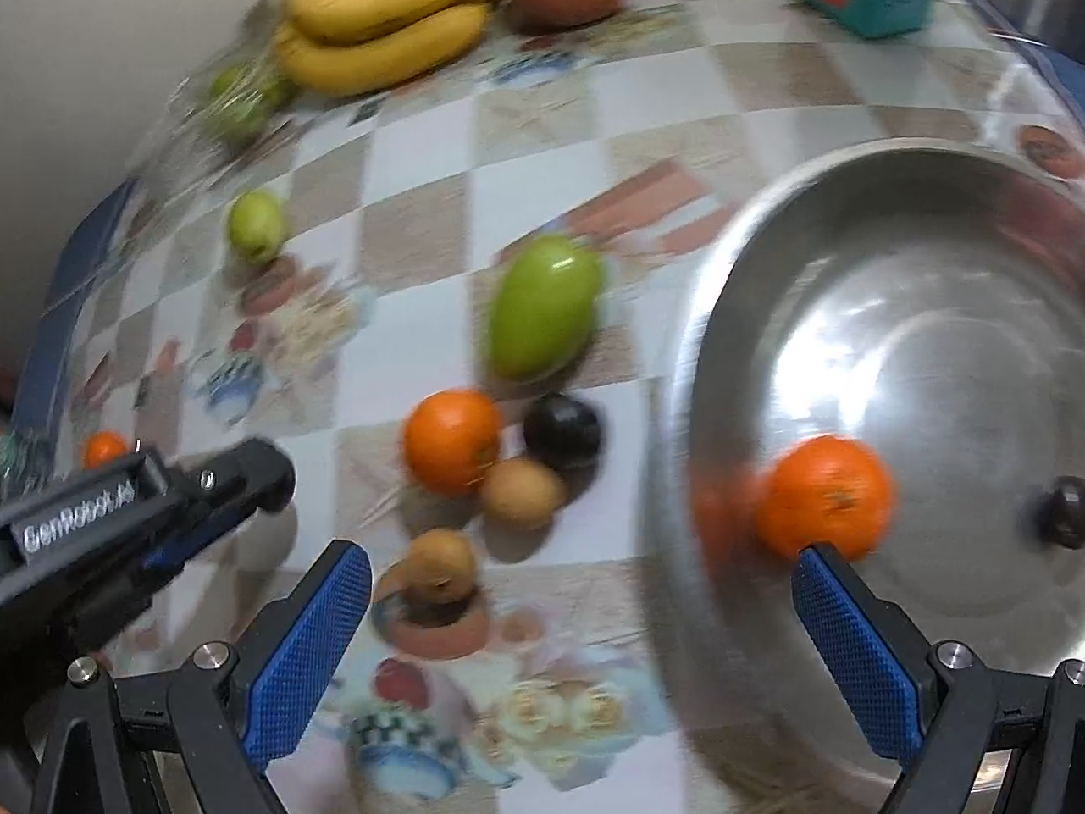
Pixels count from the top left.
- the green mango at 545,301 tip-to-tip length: 5.0 cm.
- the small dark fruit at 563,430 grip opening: 2.7 cm.
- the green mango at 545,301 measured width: 3.5 cm.
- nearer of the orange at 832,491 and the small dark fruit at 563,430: The orange.
